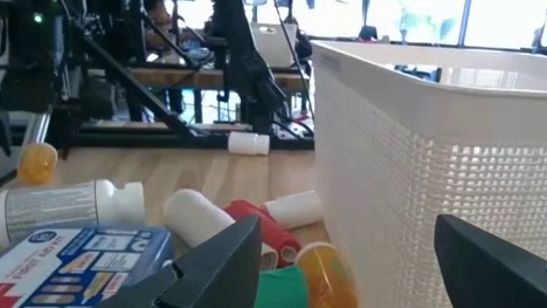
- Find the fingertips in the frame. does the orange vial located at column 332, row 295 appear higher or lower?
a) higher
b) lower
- b
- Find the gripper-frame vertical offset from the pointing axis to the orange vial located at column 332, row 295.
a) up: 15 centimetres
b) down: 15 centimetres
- b
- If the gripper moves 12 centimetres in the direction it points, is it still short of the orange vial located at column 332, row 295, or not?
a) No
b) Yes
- b
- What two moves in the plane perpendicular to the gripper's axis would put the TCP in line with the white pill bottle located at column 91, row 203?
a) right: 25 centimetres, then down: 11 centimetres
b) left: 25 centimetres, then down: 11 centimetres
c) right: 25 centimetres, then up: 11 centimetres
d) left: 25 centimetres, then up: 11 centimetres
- b
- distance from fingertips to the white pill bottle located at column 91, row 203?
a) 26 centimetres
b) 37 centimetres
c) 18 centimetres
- b
